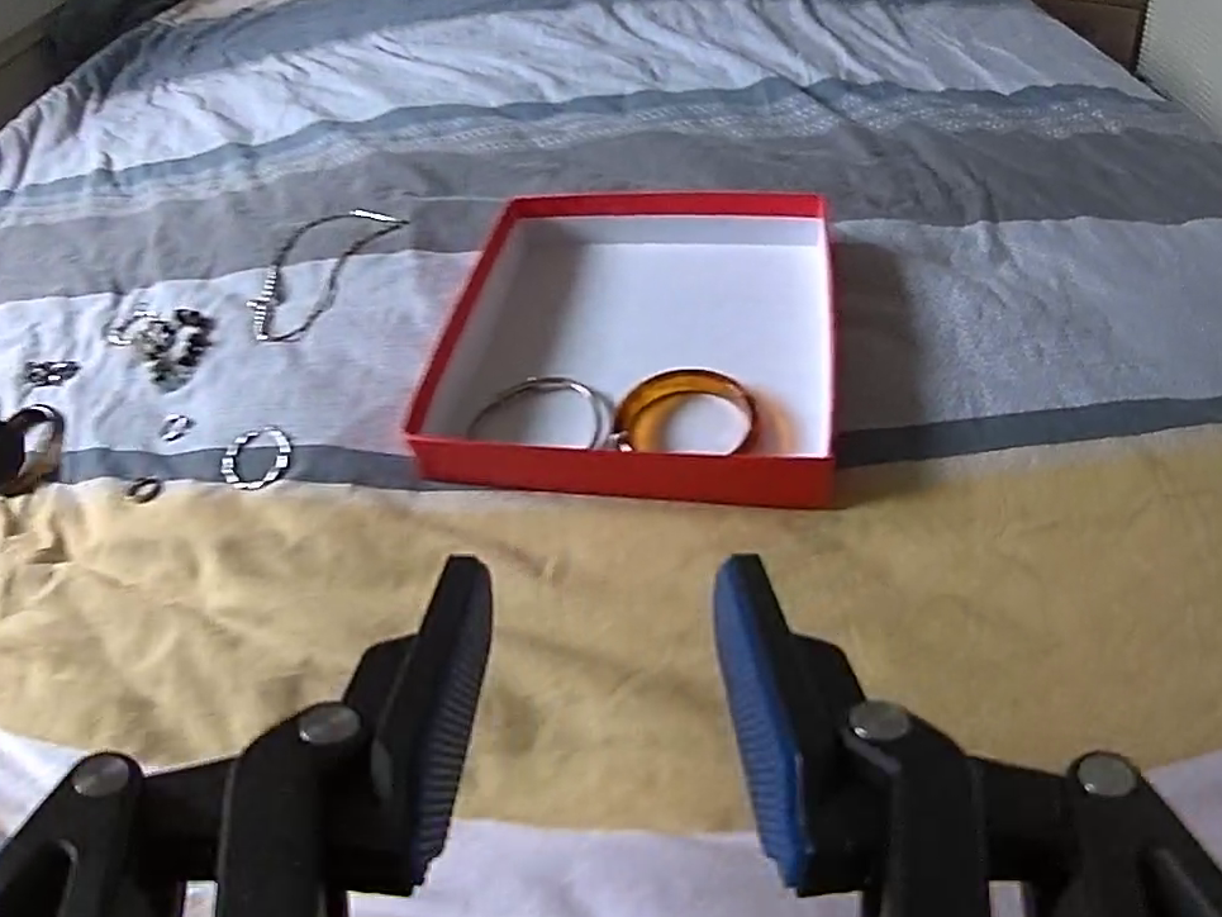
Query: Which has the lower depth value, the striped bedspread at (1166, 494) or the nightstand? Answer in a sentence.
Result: Between the striped bedspread and the nightstand, the one closer to the camera is the striped bedspread.
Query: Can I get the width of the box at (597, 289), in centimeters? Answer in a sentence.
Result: The estimated width of the box at (597, 289) is 21.9 centimetres.
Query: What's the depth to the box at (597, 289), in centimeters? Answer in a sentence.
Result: The camera is separated from the box at (597, 289) by 48.2 centimetres.
